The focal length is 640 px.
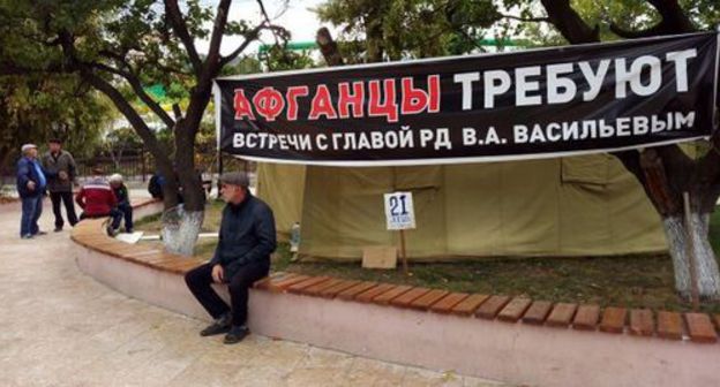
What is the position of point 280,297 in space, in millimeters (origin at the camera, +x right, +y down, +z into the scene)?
(-635, 840, 5113)

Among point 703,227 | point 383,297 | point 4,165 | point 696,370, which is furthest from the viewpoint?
point 4,165

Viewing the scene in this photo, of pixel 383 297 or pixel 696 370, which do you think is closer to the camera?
pixel 696 370

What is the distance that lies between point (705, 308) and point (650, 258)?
9.58ft

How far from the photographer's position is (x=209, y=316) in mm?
5609

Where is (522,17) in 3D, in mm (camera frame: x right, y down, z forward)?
(2296, -2492, 9008)

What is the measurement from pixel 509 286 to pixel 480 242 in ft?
4.48

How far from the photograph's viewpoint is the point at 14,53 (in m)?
7.53

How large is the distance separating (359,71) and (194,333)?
284 centimetres

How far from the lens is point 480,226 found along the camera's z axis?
26.8ft

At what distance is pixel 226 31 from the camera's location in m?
7.89

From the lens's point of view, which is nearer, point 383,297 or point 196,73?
point 383,297

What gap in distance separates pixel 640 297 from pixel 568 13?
111 inches

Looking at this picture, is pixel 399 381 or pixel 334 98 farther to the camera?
pixel 334 98

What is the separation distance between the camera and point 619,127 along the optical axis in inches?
203

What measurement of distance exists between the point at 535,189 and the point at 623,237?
4.56ft

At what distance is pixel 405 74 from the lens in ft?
19.5

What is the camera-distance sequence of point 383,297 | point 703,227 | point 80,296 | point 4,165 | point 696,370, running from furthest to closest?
point 4,165 > point 80,296 > point 703,227 > point 383,297 > point 696,370

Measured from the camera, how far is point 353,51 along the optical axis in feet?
41.2

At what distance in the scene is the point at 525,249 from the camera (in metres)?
8.16

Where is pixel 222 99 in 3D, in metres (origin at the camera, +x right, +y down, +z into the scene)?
(-1.48, -1.01, 6.85)

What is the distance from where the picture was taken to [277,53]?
8391 mm

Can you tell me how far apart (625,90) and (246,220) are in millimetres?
3237
